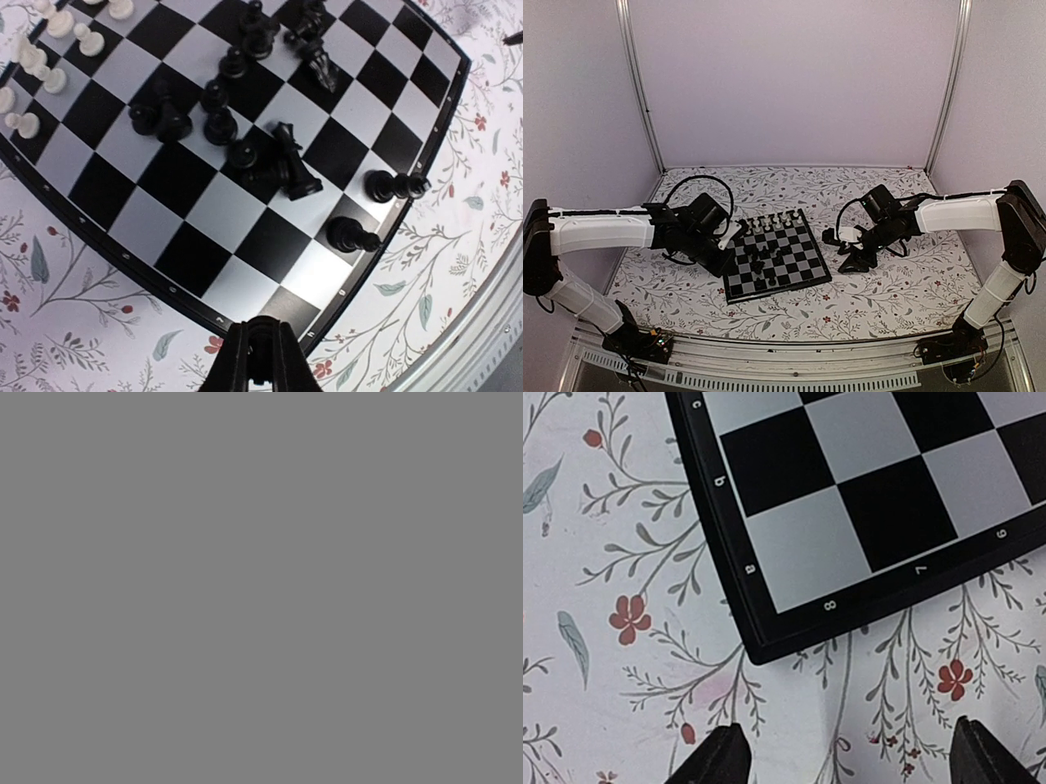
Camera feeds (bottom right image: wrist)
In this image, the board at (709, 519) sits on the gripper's left.
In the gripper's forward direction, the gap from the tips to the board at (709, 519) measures 2.5 in.
